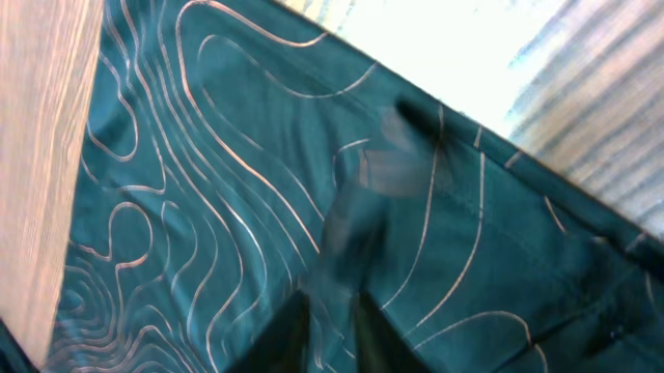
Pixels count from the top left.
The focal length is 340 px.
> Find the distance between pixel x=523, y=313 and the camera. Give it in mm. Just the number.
117
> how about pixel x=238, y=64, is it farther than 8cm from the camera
Yes.
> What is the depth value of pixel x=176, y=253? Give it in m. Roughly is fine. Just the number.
0.21
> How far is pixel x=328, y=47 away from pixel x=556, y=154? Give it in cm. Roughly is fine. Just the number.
9
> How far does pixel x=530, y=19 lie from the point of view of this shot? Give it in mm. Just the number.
101
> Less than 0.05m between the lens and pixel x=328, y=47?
No.
